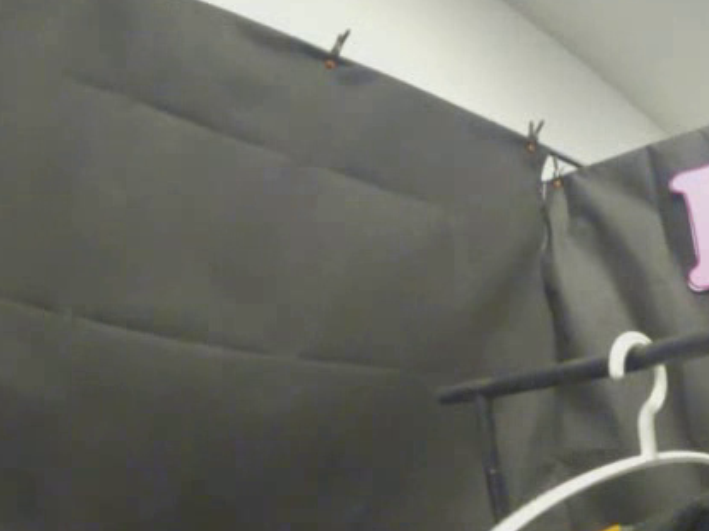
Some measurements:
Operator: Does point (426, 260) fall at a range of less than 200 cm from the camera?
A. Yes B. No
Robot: A
